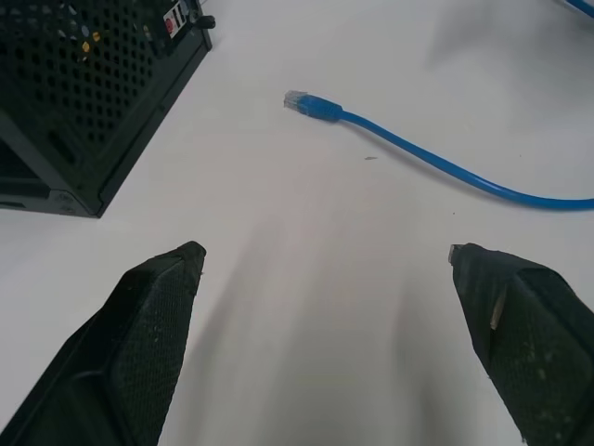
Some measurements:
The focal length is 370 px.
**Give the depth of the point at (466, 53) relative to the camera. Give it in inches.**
9.7 in

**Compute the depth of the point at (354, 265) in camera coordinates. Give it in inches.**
6.3 in

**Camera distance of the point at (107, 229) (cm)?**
19.2 cm

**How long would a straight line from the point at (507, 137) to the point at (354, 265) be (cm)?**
11.4 cm

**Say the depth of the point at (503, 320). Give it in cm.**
7.5 cm

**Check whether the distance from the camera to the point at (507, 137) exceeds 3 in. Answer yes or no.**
Yes

